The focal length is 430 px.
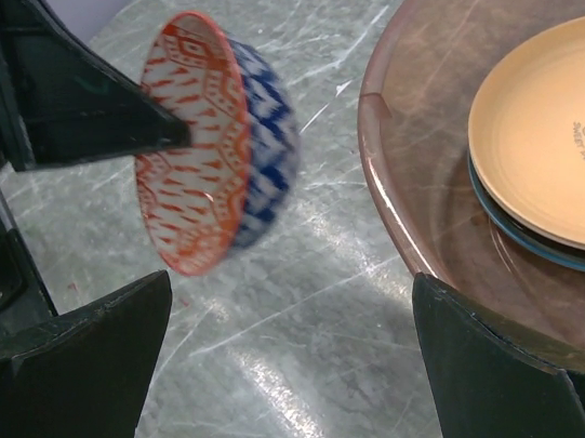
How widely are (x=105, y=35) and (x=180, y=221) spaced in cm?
66.0

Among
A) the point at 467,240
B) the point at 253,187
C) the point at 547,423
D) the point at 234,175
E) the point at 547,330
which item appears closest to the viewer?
the point at 547,423

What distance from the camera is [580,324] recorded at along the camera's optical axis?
0.295 m

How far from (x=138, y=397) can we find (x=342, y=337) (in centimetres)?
25.8

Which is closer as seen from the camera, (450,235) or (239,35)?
(450,235)

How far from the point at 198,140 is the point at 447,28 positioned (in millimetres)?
349

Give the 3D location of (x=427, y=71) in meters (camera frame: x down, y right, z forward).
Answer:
(-0.154, 0.142, 0.445)

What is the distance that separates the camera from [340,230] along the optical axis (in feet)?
1.327

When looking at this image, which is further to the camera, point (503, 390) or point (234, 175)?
point (234, 175)

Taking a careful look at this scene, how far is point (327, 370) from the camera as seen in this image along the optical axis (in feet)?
1.156

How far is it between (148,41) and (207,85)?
0.535m

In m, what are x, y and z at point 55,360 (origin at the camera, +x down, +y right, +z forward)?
(0.028, -0.046, 0.083)

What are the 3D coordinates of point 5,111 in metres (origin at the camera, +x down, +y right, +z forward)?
(-0.048, -0.129, 0.195)

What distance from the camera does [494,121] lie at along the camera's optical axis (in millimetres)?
333

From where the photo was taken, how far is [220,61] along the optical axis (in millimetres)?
211

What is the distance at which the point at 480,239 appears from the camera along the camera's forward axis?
349mm

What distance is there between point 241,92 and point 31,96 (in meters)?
0.111

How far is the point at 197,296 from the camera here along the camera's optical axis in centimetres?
43.6

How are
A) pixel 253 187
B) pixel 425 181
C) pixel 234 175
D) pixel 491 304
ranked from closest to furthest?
pixel 253 187 < pixel 234 175 < pixel 491 304 < pixel 425 181

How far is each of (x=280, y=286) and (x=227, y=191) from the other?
0.607 ft

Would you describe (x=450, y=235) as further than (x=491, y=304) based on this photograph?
Yes

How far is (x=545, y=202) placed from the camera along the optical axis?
0.300m

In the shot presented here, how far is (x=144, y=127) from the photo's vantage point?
0.232 metres
